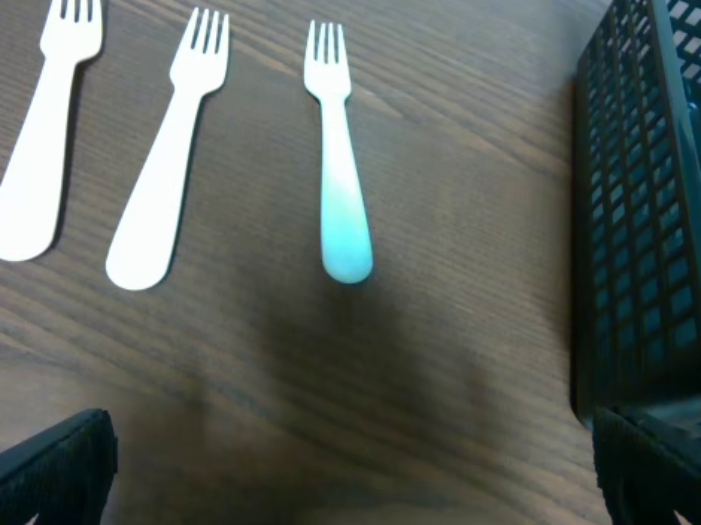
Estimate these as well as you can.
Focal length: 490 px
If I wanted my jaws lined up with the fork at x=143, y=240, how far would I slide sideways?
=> Close to 0.089 m to the left.
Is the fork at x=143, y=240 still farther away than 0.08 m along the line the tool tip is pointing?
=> Yes.
